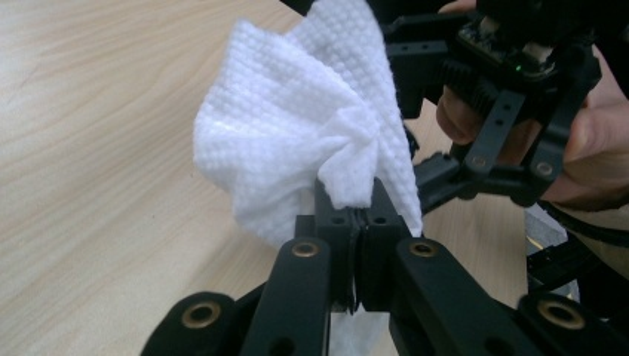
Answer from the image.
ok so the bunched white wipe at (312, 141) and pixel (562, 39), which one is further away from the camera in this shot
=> Pixel (562, 39).
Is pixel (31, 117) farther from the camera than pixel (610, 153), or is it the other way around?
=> Pixel (31, 117).
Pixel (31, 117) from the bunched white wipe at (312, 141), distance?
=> About 20.7 cm.
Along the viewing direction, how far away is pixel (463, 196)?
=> About 12.8 cm.
